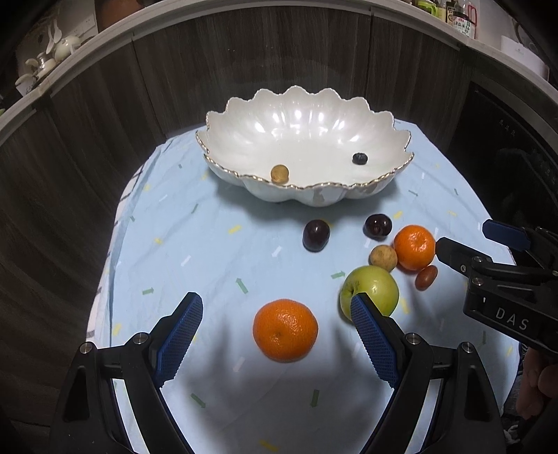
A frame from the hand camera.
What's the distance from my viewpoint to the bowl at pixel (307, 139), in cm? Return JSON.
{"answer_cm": 32.5}

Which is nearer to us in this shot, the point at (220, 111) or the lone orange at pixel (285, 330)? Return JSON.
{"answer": "lone orange at pixel (285, 330)"}

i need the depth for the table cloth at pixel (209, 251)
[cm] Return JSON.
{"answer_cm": 21.4}

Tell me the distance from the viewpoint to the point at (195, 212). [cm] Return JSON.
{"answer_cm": 24.6}

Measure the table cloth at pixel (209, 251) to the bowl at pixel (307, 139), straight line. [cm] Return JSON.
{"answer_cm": 24.0}

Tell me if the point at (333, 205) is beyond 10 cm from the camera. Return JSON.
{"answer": true}

